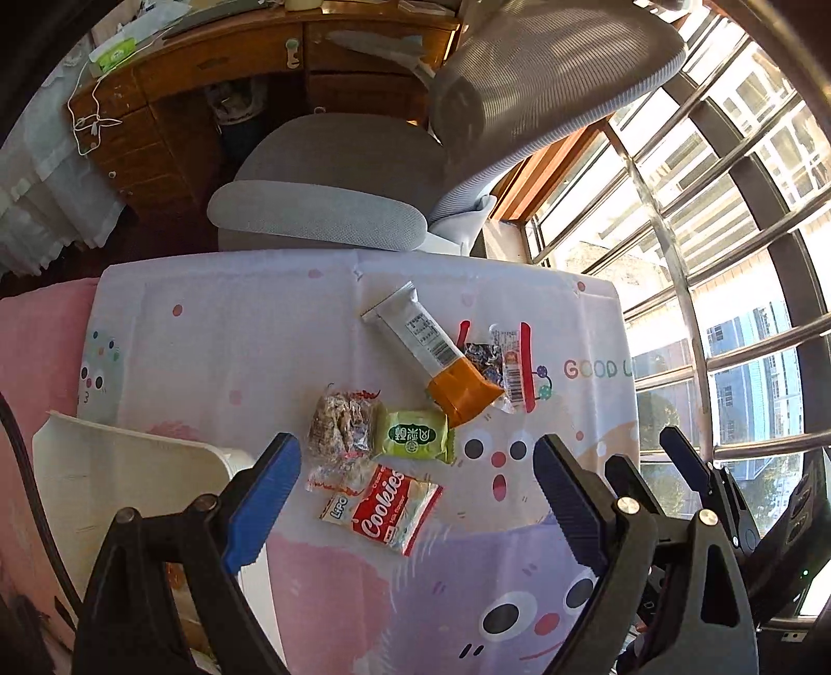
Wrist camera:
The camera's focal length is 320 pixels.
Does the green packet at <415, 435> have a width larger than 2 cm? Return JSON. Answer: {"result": true}
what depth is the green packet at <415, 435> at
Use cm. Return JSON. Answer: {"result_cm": 24.9}
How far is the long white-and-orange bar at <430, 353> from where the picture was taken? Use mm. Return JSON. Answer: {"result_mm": 252}
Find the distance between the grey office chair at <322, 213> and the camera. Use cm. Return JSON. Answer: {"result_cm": 28.2}
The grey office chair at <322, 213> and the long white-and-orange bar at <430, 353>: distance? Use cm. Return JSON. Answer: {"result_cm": 17.3}
